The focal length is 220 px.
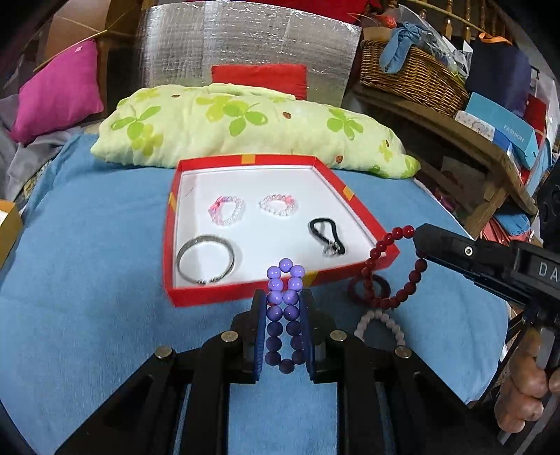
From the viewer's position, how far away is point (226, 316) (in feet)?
0.596

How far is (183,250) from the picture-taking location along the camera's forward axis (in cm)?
22.0

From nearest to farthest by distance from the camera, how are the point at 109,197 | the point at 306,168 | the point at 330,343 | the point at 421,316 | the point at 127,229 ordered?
the point at 330,343 → the point at 421,316 → the point at 127,229 → the point at 109,197 → the point at 306,168

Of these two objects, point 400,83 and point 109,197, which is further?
point 400,83

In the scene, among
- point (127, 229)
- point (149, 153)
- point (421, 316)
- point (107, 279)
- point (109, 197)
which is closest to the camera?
point (107, 279)

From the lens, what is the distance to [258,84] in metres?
0.710

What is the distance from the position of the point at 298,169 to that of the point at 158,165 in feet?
0.910

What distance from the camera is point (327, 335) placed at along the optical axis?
0.078 metres

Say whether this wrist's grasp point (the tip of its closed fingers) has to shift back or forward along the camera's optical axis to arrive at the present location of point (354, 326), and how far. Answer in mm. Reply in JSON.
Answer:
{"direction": "forward", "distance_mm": 61}

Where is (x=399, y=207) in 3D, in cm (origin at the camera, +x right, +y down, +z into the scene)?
(25.1, -7.0, 39.7)

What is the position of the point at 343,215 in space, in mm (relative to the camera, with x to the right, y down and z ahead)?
(98, -37, 318)

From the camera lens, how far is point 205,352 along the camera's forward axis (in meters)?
0.067

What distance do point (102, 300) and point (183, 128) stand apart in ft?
1.040

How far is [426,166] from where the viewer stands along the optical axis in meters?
0.723

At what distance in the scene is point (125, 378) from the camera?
11.6 centimetres

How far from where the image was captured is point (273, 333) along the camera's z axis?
11.6cm

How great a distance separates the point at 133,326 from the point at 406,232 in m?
0.239

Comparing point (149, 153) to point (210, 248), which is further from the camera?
point (149, 153)

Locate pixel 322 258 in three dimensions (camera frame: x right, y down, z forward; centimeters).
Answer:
(5.0, 2.1, 24.8)

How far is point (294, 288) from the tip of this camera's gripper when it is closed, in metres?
0.011

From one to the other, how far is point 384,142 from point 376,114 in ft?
2.216

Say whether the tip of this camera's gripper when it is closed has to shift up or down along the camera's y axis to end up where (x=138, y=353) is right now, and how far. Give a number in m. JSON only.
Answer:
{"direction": "down", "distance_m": 0.063}

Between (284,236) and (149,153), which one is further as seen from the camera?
(149,153)

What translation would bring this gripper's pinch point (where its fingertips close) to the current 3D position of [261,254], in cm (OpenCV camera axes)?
(-2.0, -1.8, 10.6)

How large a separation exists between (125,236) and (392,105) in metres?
0.909

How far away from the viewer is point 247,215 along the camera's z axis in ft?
0.920

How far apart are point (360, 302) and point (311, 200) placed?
180mm
